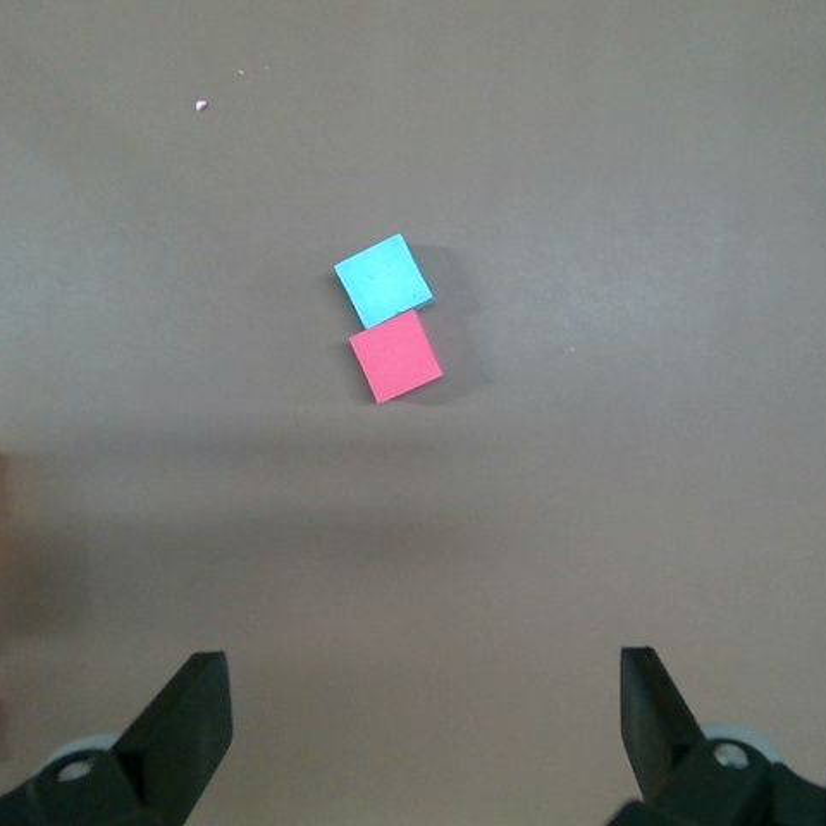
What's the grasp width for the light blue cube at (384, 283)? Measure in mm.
about 60 mm
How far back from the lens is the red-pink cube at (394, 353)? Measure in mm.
about 549 mm
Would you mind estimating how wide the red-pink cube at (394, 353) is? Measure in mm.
about 58 mm
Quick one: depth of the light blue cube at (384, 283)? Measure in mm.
about 543 mm
